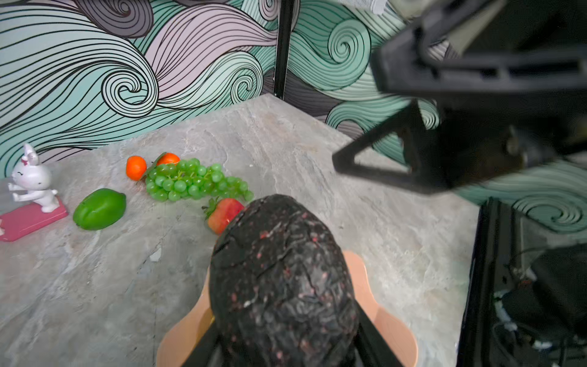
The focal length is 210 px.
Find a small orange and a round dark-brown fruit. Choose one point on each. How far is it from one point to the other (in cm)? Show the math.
Small orange: pixel (135, 162), depth ≈ 38.0 cm
Round dark-brown fruit: pixel (282, 294), depth ≈ 6.3 cm
Gap in the image plane ≈ 29.1 cm
Depth gap = 38.0 - 6.3 = 31.7 cm
Straight-line distance = √(gap in the image plane² + depth gap²) = √(29.1² + 31.7²) = 43.0 cm
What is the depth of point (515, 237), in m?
0.433
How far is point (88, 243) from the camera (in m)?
0.308
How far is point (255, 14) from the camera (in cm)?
59.8
